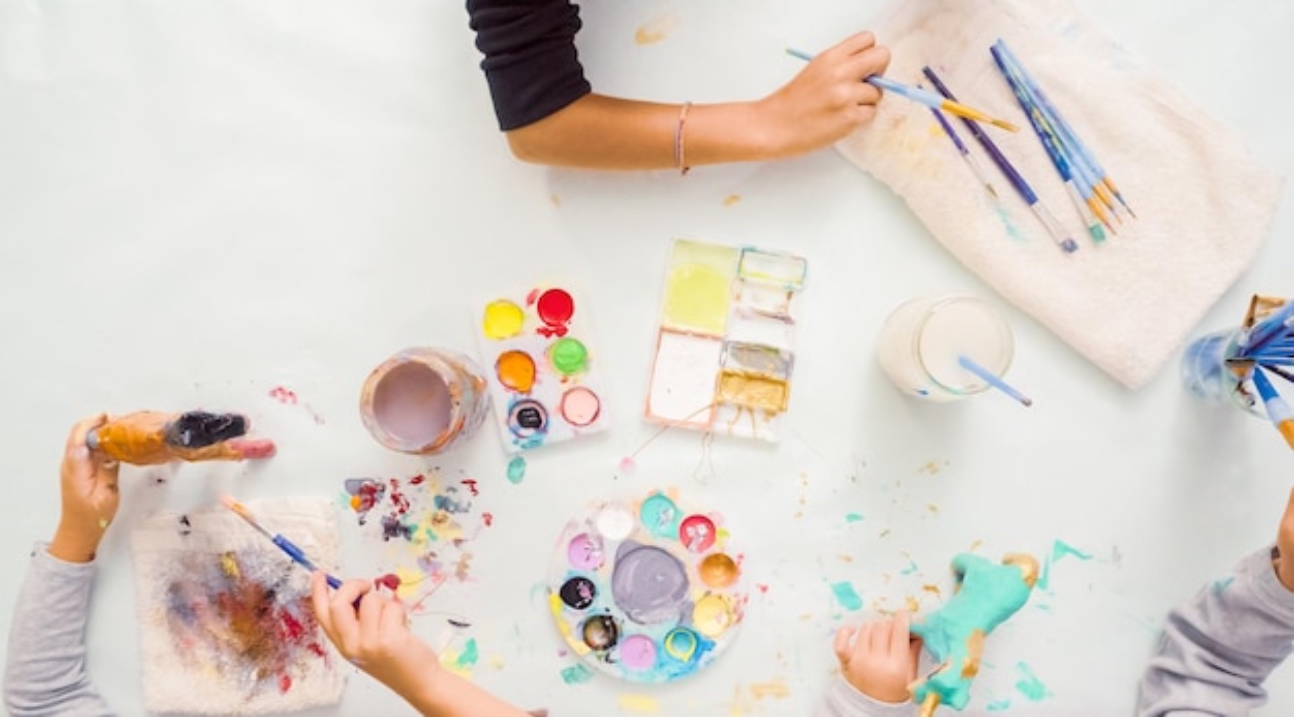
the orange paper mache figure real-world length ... 0.15 m
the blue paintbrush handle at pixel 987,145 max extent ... 0.15 m
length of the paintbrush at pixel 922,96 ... 0.20 m
